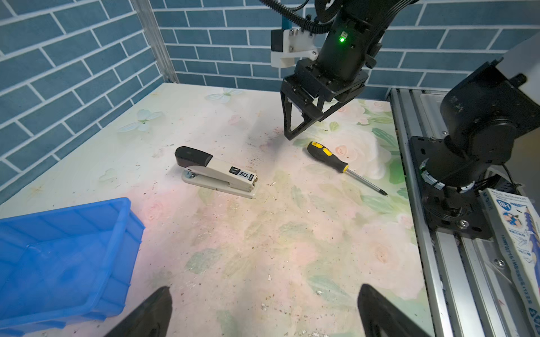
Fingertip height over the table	16.0 centimeters.
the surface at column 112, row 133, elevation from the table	0.0 centimeters.
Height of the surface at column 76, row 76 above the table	10.6 centimeters.
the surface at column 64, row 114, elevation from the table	5.6 centimeters.
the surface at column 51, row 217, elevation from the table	5.1 centimeters.
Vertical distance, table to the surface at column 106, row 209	5.2 centimeters.
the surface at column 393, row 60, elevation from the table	7.5 centimeters.
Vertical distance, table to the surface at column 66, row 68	12.7 centimeters.
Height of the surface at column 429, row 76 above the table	4.2 centimeters.
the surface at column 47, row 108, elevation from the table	8.0 centimeters.
